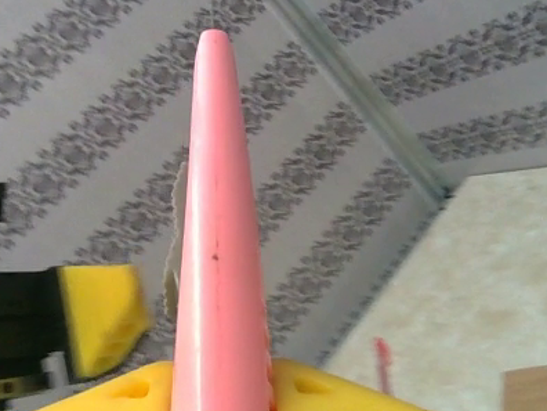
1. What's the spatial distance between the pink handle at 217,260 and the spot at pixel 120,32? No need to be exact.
31 inches.
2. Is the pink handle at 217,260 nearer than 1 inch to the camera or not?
No.
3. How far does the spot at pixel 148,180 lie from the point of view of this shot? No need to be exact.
32 inches.
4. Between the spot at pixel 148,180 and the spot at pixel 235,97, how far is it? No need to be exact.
28 inches.
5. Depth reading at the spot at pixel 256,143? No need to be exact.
35 inches.
